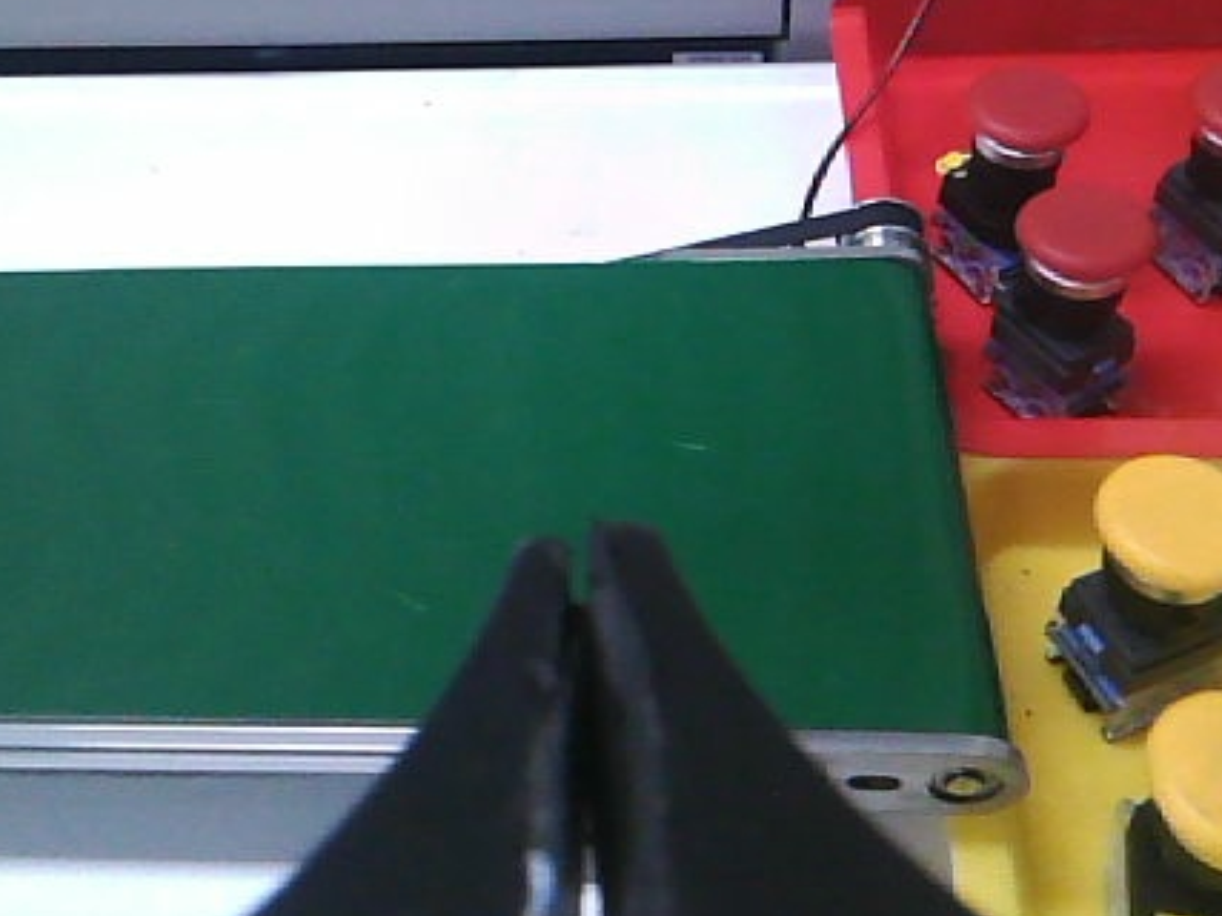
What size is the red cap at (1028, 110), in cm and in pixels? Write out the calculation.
Physical size: about 3.6 cm
Edges: (971, 110), (1088, 110)
Apparent size = 1088 - 971 = 117 px
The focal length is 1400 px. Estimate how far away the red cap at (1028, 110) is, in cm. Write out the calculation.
Depth = focal length * physical size / apparent size = 1400 * 3.6 / 117 = 43.1 cm
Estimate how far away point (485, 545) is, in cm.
35.0
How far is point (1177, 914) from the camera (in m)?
0.305
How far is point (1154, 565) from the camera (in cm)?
32.1
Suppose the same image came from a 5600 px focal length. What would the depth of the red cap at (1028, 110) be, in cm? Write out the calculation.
Depth = focal length * physical size / apparent size = 5600 * 3.6 / 117 = 172.3 cm
